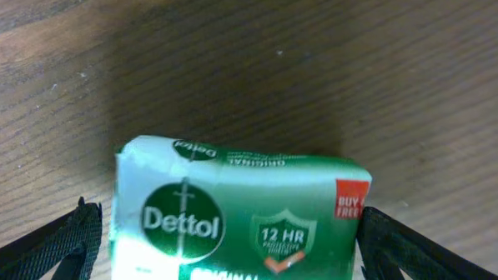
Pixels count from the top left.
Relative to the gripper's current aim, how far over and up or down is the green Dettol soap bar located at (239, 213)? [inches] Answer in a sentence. Centering the claw on the green Dettol soap bar located at (239, 213) means moving it 0.2 inches to the right and 0.4 inches up.
